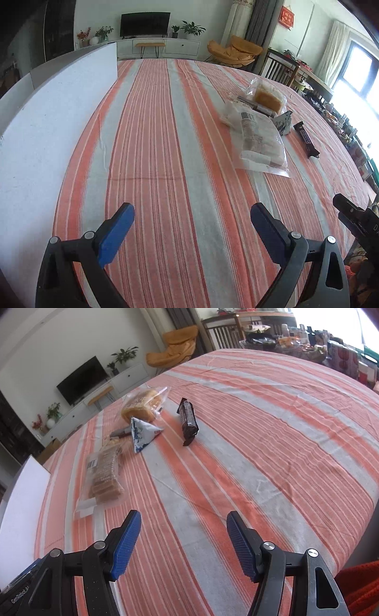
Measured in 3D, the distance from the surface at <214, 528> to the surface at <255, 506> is 4 centimetres.
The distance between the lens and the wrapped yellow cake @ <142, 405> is 29 centimetres.
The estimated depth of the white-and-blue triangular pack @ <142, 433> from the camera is 25 centimetres.
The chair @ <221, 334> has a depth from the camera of 164 centimetres.
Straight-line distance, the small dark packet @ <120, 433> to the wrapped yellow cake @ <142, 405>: 8 centimetres.
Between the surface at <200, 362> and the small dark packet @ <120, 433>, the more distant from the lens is the surface at <200, 362>.
